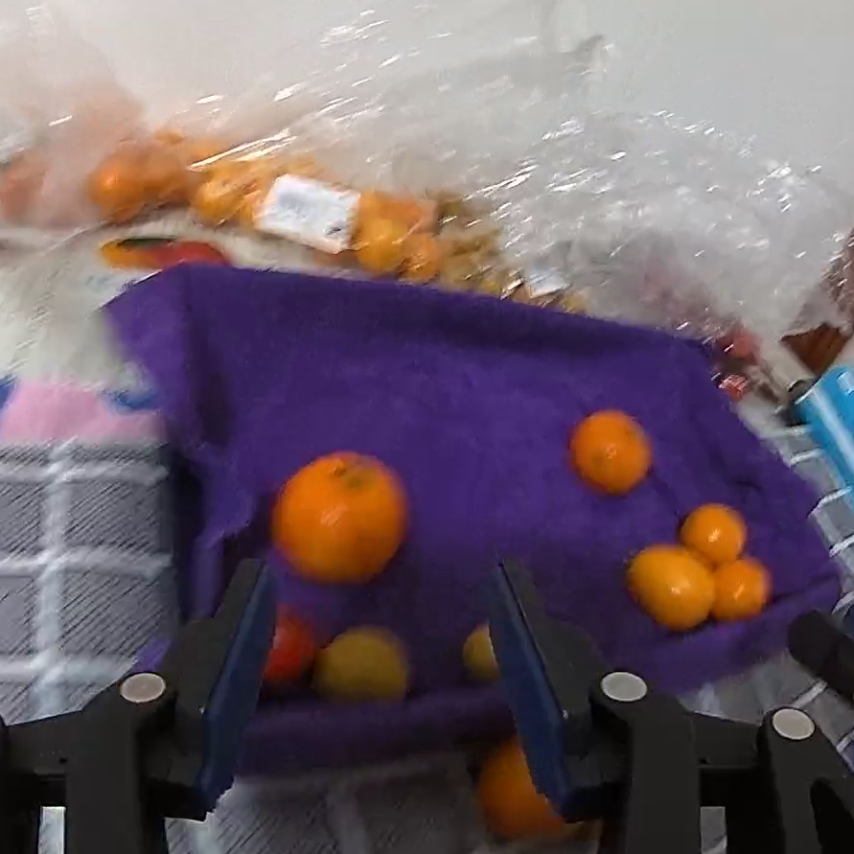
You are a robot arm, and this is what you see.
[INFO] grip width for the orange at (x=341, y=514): 4 centimetres
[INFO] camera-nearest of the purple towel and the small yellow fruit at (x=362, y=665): the small yellow fruit
